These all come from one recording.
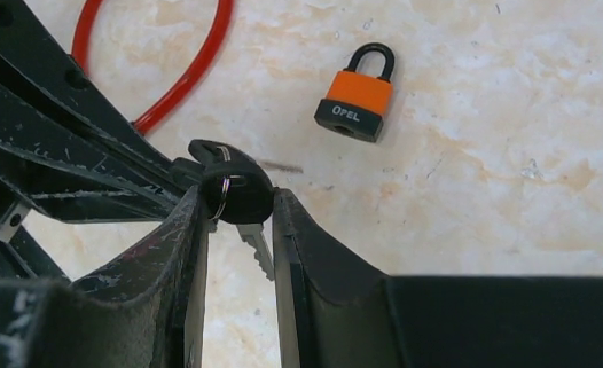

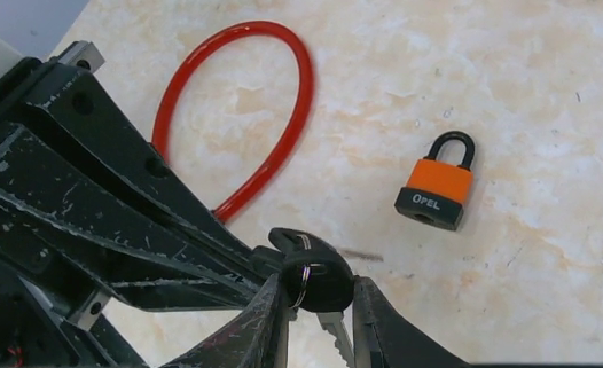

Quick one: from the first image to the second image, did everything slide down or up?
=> Down.
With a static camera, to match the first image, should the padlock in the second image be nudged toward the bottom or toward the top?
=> Toward the top.
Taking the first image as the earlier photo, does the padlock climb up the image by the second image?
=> No.
